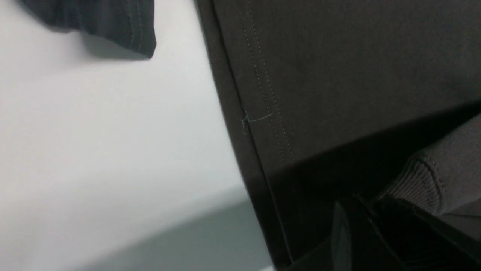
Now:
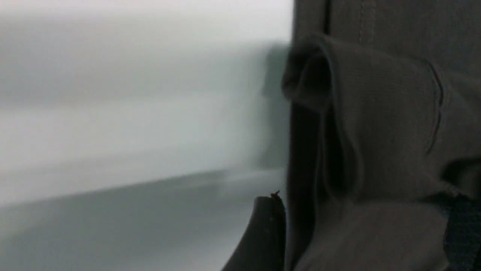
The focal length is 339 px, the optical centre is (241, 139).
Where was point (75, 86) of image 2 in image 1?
[122, 222]
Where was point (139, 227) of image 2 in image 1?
out of view
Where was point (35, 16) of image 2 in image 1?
[96, 192]
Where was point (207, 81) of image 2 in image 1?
[195, 198]
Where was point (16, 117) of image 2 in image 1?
[94, 248]
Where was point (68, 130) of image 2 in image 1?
[122, 249]
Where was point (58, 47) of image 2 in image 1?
[110, 204]
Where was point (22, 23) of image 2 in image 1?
[90, 197]
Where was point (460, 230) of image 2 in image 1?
on the gripper
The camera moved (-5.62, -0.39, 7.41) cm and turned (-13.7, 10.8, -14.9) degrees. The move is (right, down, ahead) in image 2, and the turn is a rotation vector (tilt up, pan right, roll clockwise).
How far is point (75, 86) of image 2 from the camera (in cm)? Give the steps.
Match in image 1: (122, 222)
Lens distortion: small
Corrected for the turn = (122, 222) rotated by (13.7, -10.8, 14.9) degrees = (39, 100)
Parallax in x = 39 - 75 = -36 px
Pixels from centre = 39 - 241 = -202 px
Depth = (focal length × move right - pixels from centre × move ahead) / parallax = (339 × (-5.62) - (-202) × 7.41) / (-36) = (-1905.18 - (-1496.82)) / (-36) = -408.36 / (-36) = 11.3 cm
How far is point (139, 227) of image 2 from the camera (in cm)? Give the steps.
Match in image 1: out of view, so can't triangulate
Depth by eye ≈ 13.8 cm
